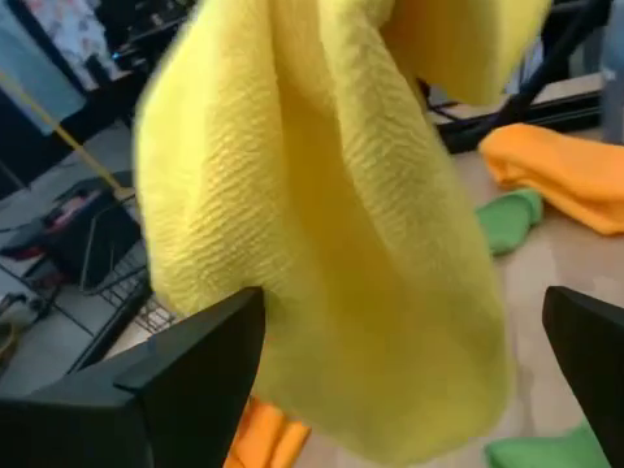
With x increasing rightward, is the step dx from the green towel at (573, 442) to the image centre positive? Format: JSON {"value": "no"}
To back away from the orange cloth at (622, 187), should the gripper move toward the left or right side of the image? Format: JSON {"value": "left"}
